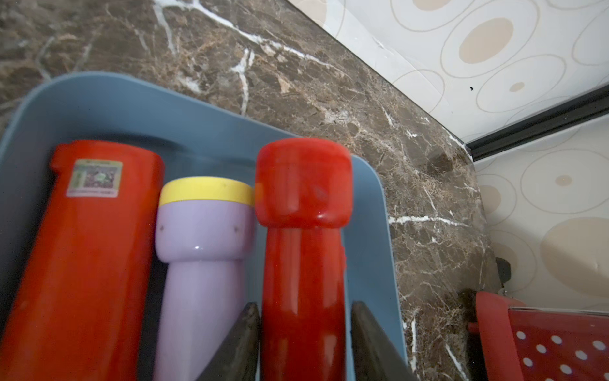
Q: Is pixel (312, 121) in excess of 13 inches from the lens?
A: no
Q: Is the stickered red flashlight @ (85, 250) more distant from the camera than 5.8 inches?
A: no
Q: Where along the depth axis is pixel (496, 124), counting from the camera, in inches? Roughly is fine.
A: approximately 17 inches
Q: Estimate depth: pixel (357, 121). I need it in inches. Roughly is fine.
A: approximately 10 inches
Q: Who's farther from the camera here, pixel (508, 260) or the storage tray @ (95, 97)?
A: pixel (508, 260)
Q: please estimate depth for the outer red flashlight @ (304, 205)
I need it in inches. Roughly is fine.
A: approximately 3 inches
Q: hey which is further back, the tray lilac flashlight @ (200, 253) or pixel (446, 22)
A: pixel (446, 22)
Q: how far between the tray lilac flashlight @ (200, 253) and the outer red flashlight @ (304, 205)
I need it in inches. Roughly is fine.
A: approximately 2 inches
